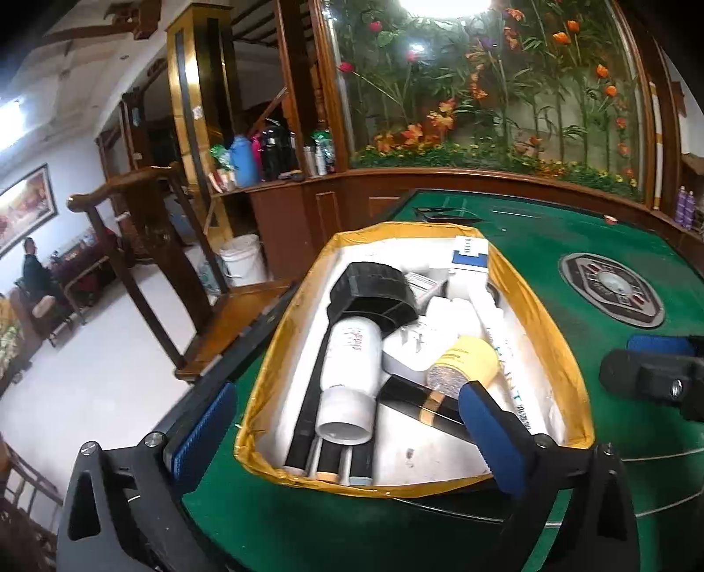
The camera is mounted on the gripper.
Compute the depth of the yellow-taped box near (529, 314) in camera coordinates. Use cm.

17.4 centimeters

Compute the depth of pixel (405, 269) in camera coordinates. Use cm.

27.8 centimeters

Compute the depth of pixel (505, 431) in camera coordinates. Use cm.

6.9 centimeters

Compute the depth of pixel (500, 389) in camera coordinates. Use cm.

15.9 centimeters

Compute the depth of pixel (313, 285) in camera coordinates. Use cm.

25.2 centimeters

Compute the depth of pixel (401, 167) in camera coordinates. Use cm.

124.5 centimeters

